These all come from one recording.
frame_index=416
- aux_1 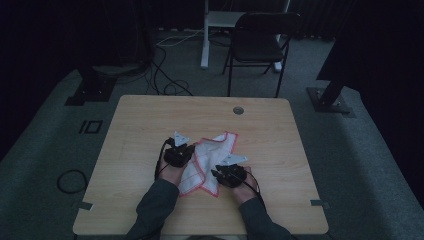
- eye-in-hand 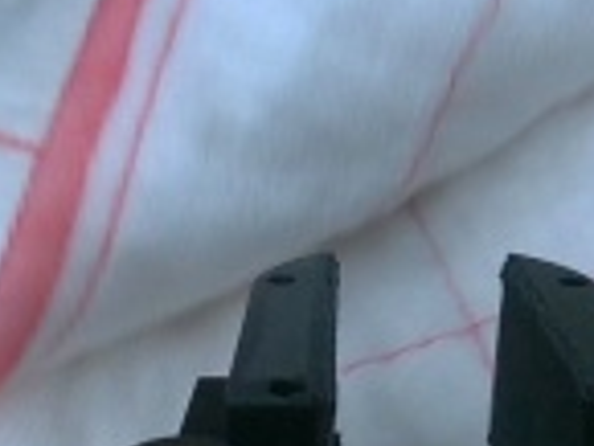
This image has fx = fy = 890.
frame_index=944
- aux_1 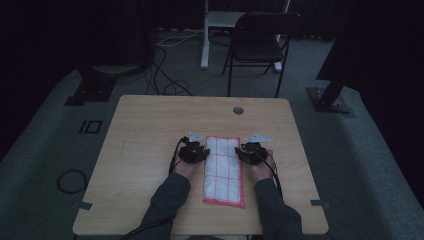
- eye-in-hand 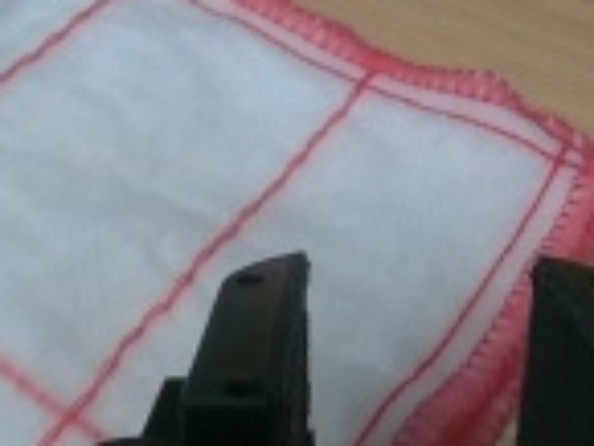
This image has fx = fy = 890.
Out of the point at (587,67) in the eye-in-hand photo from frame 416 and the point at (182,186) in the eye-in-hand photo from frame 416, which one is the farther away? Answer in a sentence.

The point at (587,67) in the eye-in-hand photo from frame 416 lies farther out.

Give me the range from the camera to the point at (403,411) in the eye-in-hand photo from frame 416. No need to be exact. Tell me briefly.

Depth: 5 inches.

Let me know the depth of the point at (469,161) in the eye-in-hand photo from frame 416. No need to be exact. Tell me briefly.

Around 6 inches.

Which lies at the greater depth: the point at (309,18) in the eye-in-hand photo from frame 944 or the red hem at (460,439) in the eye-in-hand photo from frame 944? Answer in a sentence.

The point at (309,18) in the eye-in-hand photo from frame 944 is more distant.

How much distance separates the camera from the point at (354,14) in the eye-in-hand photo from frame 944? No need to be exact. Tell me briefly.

Roughly 7 inches.

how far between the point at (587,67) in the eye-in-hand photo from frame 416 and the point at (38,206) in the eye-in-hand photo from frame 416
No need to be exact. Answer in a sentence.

It comes to 4 inches.

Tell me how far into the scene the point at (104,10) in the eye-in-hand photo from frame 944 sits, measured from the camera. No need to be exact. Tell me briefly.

6 inches.

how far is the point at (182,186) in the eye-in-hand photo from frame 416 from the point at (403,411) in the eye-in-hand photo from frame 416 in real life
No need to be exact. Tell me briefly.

Roughly 2 inches.

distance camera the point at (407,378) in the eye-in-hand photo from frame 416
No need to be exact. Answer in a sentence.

It's 5 inches away.

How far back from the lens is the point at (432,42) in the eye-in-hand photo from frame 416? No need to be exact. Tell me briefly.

Depth: 5 inches.

